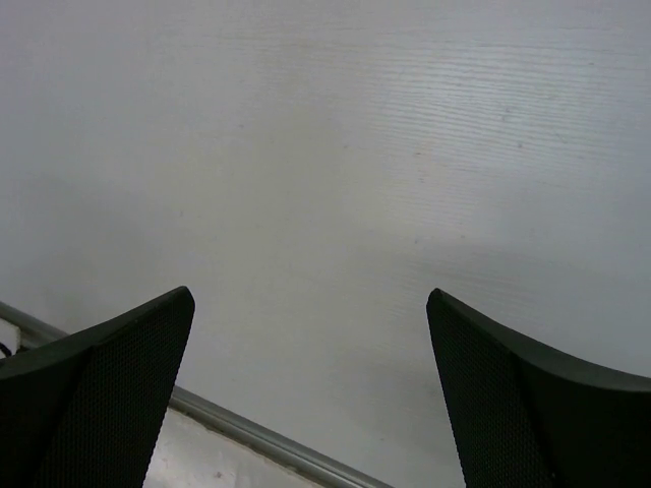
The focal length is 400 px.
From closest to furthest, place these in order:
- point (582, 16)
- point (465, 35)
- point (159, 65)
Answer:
point (582, 16) < point (465, 35) < point (159, 65)

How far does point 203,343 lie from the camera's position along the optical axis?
447 millimetres

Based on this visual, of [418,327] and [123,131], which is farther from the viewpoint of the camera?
[123,131]

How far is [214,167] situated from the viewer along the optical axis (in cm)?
42.0

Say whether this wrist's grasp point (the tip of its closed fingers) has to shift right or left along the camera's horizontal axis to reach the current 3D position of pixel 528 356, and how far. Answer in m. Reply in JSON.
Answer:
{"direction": "right", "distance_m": 0.049}

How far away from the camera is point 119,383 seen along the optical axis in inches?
3.78

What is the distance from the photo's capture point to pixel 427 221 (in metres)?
0.329

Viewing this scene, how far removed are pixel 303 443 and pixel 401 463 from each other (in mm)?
101

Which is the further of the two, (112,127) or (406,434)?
(112,127)

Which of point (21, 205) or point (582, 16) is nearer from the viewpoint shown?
point (582, 16)

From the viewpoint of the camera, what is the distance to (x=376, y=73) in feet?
1.105

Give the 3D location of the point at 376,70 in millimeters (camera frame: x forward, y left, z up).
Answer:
(336, -43, 152)

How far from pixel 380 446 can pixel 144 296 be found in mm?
321

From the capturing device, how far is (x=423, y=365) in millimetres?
341

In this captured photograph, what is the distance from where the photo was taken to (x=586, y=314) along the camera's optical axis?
28.6cm

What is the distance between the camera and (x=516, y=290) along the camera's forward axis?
0.999ft

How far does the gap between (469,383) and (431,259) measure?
230 millimetres

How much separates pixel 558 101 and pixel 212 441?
1.541 ft

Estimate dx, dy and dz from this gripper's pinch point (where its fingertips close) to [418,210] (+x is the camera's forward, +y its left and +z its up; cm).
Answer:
(18.2, -8.3, 4.9)

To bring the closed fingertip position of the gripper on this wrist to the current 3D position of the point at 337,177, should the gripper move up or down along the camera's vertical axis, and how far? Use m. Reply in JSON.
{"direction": "up", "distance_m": 0.082}

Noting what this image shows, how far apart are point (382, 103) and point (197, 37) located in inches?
8.76

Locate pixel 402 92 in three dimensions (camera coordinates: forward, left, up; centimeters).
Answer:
(32.9, -6.3, 13.1)

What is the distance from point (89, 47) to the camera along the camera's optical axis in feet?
1.604

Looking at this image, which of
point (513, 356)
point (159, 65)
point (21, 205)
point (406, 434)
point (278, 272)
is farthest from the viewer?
point (21, 205)

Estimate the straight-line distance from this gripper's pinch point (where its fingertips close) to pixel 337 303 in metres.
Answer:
0.225

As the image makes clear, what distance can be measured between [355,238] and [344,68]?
0.492 ft

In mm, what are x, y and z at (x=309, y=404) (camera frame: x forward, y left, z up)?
(394, 16, -153)
